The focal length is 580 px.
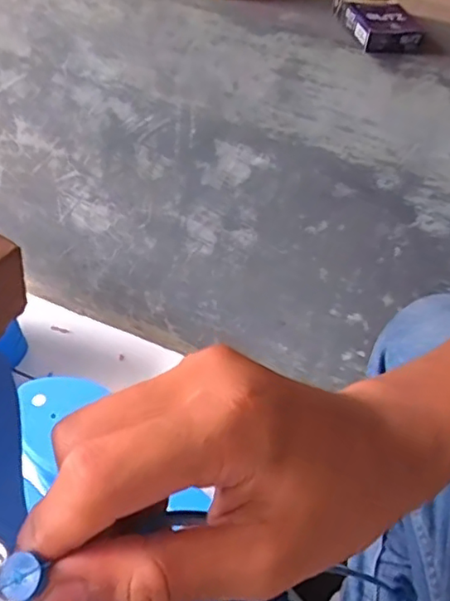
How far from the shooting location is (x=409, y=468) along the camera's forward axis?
0.681 ft

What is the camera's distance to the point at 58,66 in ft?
2.16

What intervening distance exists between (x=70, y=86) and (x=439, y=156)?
0.42 m

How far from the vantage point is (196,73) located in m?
0.58

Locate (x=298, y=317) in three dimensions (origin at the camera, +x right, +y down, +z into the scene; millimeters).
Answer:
(97, 22, 765)

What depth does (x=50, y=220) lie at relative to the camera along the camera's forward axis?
0.84 m

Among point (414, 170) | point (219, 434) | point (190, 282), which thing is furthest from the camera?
point (190, 282)

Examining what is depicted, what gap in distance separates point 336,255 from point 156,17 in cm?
31.7

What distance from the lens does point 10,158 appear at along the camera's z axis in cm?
78.6

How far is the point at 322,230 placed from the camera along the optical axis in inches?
25.78

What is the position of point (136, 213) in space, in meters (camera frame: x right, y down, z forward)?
(-0.116, -0.113, 0.757)

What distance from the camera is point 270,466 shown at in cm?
16.2

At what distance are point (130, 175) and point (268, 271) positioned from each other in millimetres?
210

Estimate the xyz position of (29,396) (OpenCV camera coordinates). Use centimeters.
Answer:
(-19.7, 9.6, 58.8)

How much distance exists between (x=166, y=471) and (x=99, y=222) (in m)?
0.69

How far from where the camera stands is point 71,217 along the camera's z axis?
2.664ft

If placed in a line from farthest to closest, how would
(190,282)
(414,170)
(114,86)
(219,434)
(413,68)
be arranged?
1. (190,282)
2. (114,86)
3. (414,170)
4. (413,68)
5. (219,434)

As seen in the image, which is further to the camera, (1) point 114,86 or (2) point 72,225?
(2) point 72,225

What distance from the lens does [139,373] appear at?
34.60 inches

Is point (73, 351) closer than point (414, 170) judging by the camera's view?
No

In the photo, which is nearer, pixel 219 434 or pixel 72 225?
pixel 219 434

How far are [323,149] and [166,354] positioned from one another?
0.44 meters

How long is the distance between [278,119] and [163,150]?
0.503 ft
